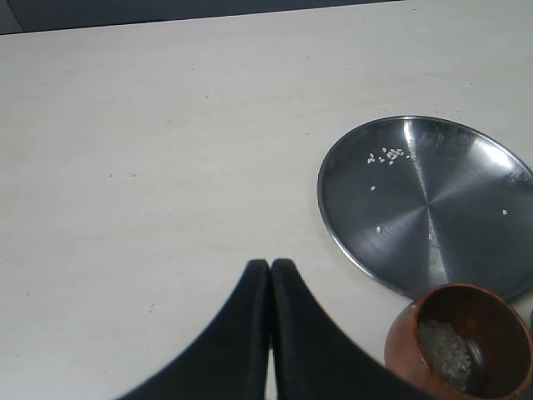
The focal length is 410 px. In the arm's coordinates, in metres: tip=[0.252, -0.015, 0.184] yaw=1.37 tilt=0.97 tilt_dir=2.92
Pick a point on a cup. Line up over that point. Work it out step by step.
Cup: pixel (483, 312)
Going straight down, the gripper lands at: (258, 393)
Error right in the picture ≈ 0.140 m
Error up in the picture ≈ 0.038 m
Picture right, in the arm's axes = (cos(yaw), sin(yaw)) = (cos(1.37), sin(1.37)) = (0.199, 0.980)
Picture up, in the arm's axes = (-sin(yaw), cos(yaw)) = (-0.980, 0.199)
Move = error right × picture right + error up × picture up = 0.140 × (0.199, 0.980) + 0.038 × (-0.980, 0.199) = (-0.009, 0.145) m
Target = tip + move = (0.252, -0.015) + (-0.009, 0.145) = (0.243, 0.130) m
Distance to move = √((-0.009)² + 0.145²) = 0.145 m
Lined up to begin with (within 0.02 m)? 0.145 ≥ 0.02, so no
